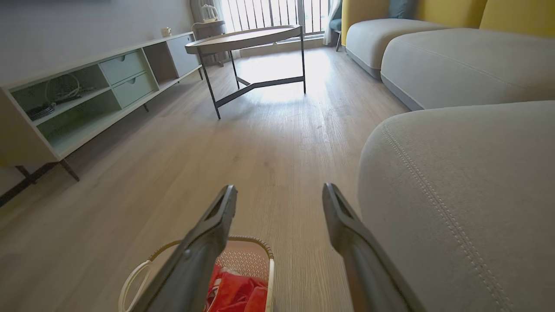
> I'd like the distance from the camera to point (438, 273).
~241 mm.
> Calculate the distance from point (272, 185) to point (360, 170).
~396 mm.
> I want to know how far point (272, 185) is from the camera.
~866 mm.
> Find the depth of point (360, 170).
~554 mm.
